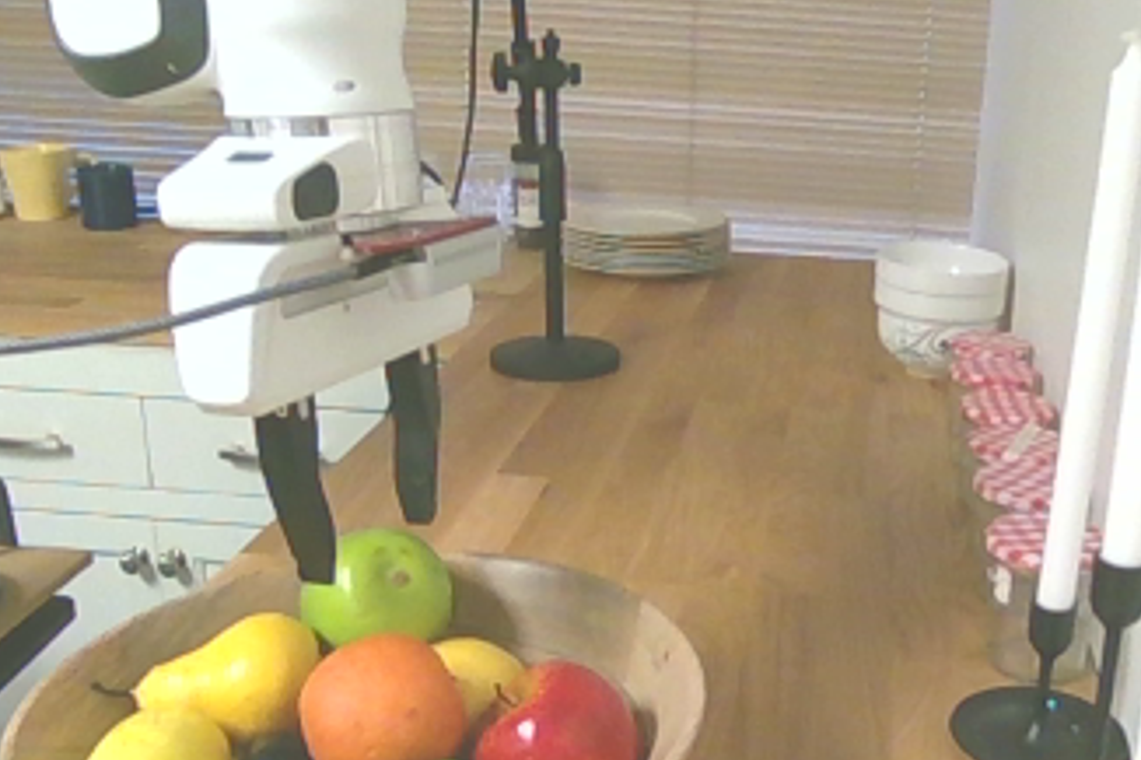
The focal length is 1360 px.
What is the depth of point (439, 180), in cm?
74.0
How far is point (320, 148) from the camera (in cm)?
60.1
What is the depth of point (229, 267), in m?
0.572
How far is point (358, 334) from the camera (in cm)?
65.4
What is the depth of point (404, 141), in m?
0.635
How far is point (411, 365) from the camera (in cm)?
71.4
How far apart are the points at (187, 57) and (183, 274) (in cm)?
10.7
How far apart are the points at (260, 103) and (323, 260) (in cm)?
7.4
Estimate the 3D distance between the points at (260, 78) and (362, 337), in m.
0.127
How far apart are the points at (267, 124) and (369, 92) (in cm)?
4.7
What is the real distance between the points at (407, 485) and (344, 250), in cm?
14.9
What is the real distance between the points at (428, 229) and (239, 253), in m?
0.144
